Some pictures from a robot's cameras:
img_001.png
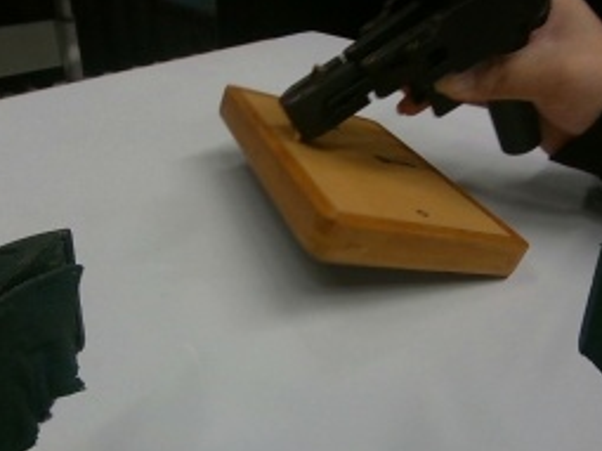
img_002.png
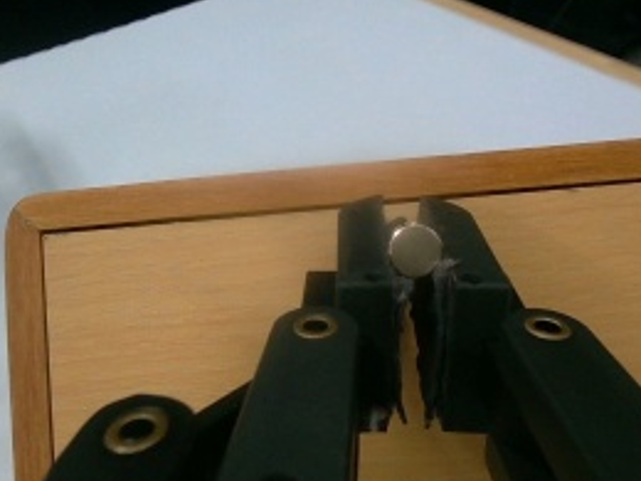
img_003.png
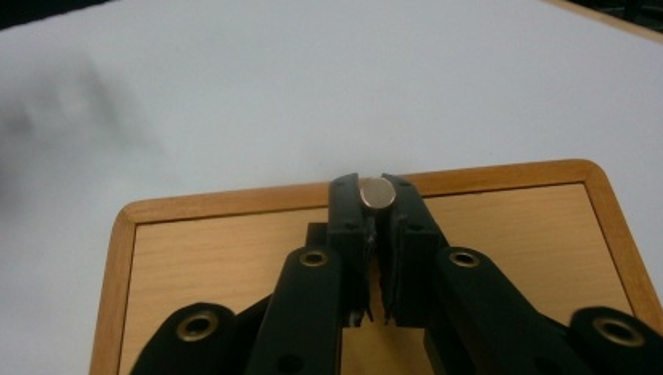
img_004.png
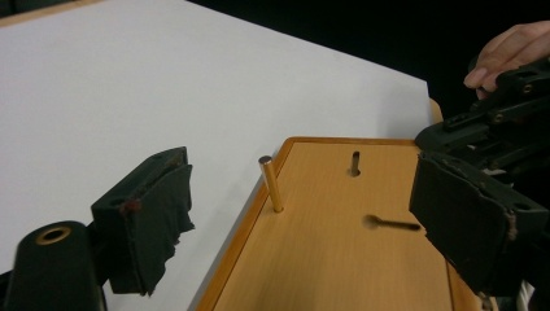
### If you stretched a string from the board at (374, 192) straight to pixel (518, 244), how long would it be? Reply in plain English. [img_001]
Around 7.7 centimetres, point to point.

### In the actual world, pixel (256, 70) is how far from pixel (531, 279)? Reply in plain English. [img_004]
Roughly 34.3 centimetres.

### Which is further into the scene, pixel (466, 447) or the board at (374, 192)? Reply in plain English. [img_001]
The board at (374, 192) is the farther one.

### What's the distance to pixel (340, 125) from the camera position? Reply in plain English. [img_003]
Depth: 22.3 centimetres.

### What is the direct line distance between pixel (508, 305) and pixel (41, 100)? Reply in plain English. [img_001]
Estimated: 39.9 centimetres.

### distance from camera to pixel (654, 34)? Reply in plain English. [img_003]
Estimated at 28.4 centimetres.

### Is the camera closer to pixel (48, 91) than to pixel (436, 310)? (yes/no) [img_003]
No

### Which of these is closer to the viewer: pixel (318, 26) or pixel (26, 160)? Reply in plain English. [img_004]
Pixel (26, 160).

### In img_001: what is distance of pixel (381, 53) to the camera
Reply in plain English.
It's about 25.2 centimetres away.

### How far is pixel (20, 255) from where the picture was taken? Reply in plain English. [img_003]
Depth: 17.7 centimetres.

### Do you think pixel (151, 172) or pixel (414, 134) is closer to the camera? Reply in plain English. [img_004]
Going with pixel (151, 172).

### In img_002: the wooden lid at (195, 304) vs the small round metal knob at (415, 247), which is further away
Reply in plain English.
The wooden lid is the more distant one.

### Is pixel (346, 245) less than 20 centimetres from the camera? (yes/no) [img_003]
Yes

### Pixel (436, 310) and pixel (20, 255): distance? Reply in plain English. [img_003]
About 20.8 centimetres, straight-line.

